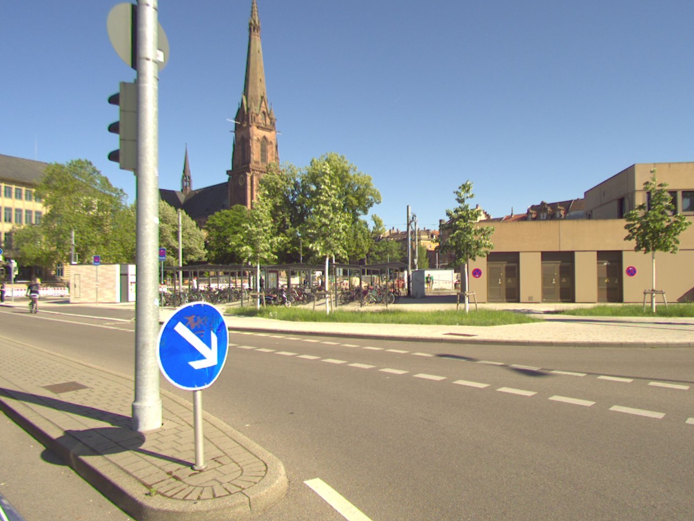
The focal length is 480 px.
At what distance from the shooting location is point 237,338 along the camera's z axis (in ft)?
42.9

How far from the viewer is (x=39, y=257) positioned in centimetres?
7588

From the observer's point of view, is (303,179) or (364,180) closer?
(364,180)

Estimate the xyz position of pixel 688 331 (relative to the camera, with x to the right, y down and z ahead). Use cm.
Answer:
(926, 188, 1241)

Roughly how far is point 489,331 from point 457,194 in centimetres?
850

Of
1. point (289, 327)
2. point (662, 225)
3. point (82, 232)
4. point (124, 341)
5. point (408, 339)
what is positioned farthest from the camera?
point (82, 232)

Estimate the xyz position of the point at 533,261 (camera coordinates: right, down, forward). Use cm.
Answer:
(1053, 4, 2635)

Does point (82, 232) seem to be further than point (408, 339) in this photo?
Yes

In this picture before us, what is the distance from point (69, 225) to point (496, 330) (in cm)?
7911

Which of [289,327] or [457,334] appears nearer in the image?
[457,334]

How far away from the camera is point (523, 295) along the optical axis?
2634 cm

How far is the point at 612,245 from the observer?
25.6m

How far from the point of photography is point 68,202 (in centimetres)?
7803

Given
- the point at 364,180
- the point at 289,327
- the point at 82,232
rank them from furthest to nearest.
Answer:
the point at 82,232, the point at 364,180, the point at 289,327

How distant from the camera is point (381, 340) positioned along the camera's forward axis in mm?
12052

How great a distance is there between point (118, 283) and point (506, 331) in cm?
3121

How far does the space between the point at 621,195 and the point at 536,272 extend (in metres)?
7.05

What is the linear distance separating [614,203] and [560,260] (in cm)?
578

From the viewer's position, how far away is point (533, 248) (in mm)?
26311

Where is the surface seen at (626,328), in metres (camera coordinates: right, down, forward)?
(8.33, 1.97, 13.75)

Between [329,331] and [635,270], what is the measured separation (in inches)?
795

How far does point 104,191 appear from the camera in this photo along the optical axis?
265 ft

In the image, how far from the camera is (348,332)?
43.0ft
